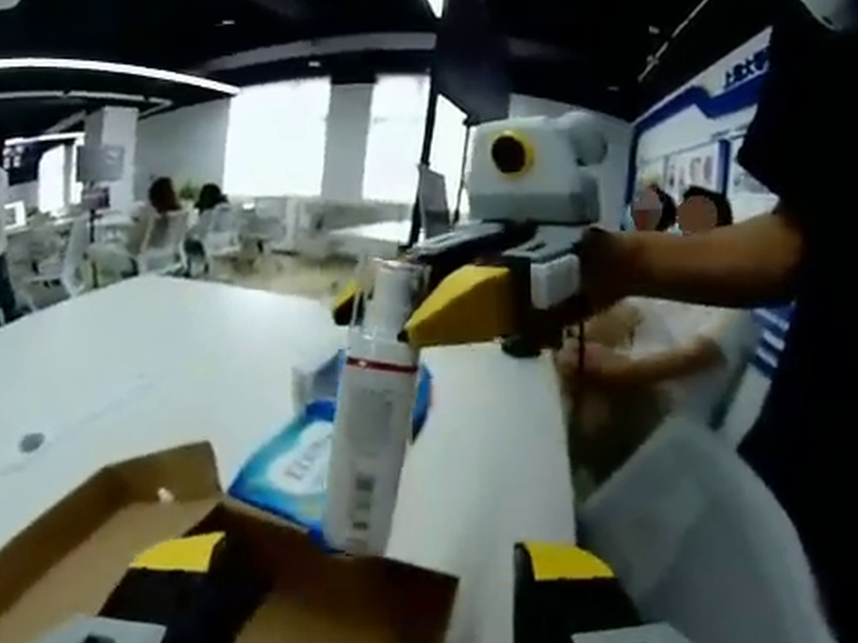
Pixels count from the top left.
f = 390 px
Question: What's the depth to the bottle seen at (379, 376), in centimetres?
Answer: 14.3 centimetres

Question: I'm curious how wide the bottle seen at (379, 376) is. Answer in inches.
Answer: 1.1 inches

